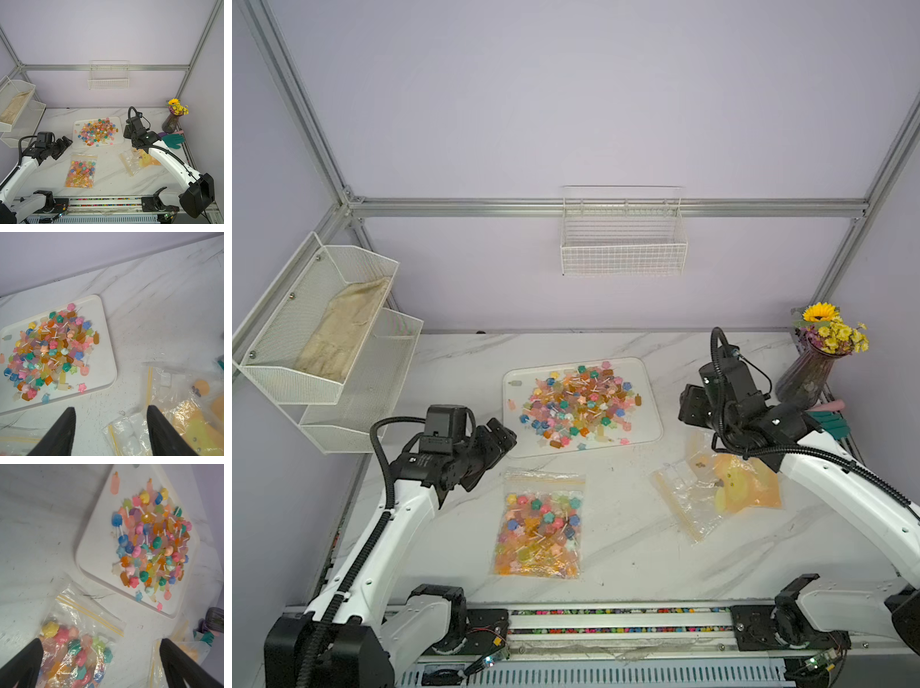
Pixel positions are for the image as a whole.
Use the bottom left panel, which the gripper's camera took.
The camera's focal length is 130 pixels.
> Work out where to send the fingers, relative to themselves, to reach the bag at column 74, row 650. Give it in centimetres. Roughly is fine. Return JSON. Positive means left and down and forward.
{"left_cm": 5, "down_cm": 11, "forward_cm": 7}
